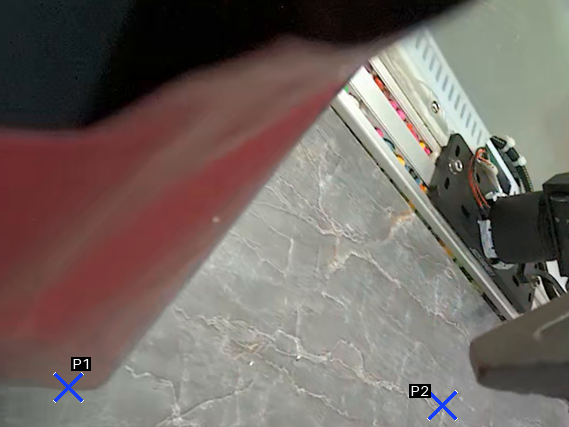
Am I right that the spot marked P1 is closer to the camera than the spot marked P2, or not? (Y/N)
Y

